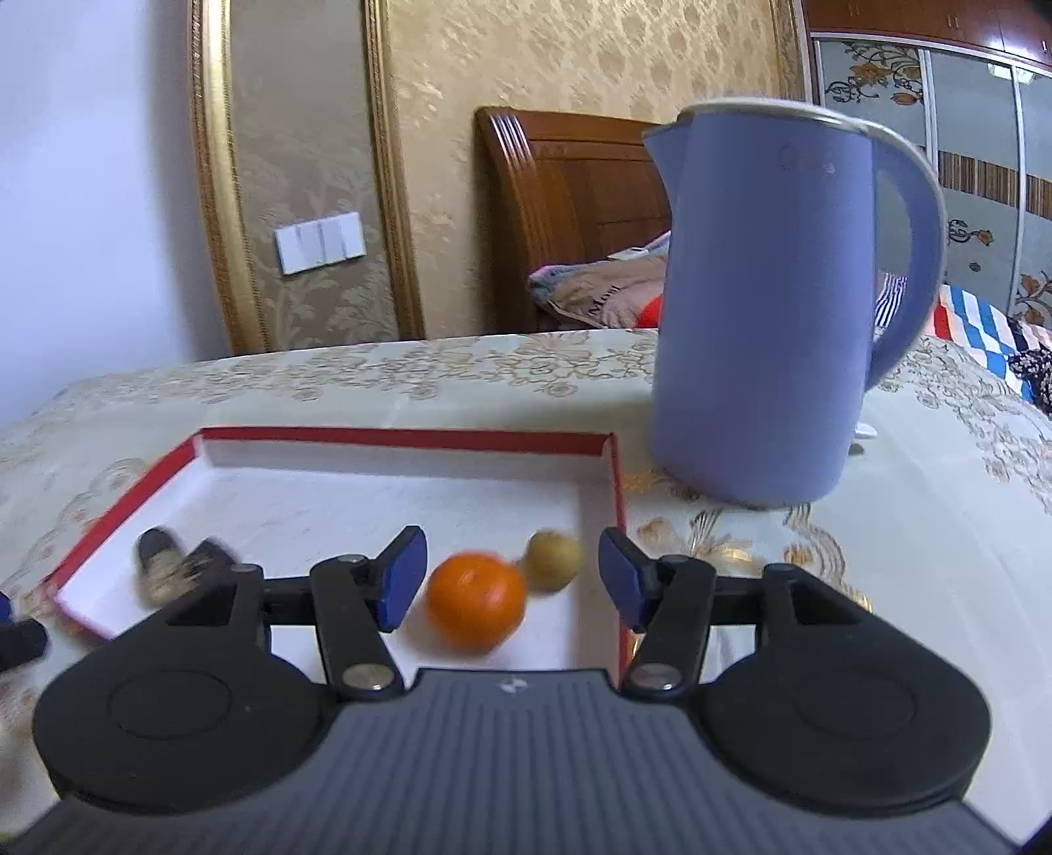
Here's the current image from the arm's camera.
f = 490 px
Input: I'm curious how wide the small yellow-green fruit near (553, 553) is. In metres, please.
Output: 0.028 m
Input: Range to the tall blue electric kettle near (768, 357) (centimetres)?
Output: 24.2 cm
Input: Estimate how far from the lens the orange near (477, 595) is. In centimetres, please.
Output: 19.3 cm
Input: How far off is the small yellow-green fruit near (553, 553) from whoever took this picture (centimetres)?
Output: 22.7 cm
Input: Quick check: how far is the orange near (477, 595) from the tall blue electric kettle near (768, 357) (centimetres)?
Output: 19.4 cm
